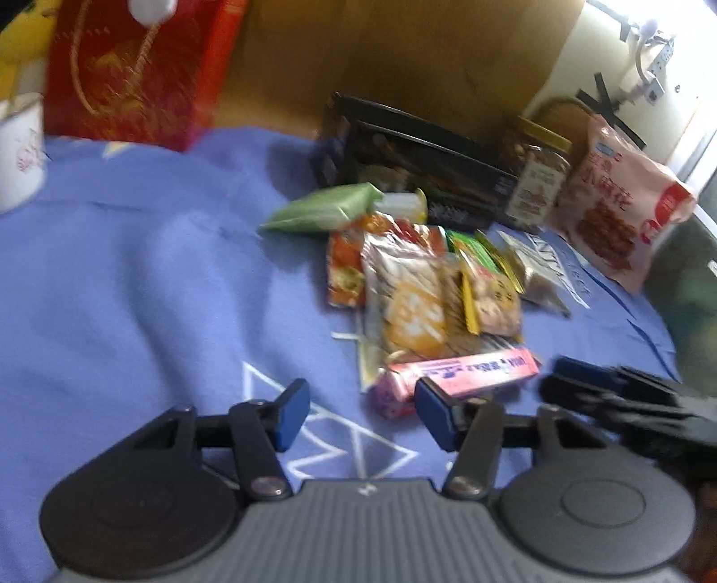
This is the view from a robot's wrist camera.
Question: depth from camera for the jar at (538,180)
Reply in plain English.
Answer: Looks like 0.378 metres.

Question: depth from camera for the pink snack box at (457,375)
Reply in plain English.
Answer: Looks like 0.167 metres.

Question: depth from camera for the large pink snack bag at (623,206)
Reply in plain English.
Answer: Looks like 0.381 metres.

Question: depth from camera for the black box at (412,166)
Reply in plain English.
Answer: Looks like 0.270 metres.

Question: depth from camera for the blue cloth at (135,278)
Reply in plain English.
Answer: Looks like 0.164 metres.

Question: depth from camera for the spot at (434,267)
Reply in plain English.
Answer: Looks like 0.212 metres.

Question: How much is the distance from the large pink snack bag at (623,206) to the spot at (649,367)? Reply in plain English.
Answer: Around 0.241 metres.

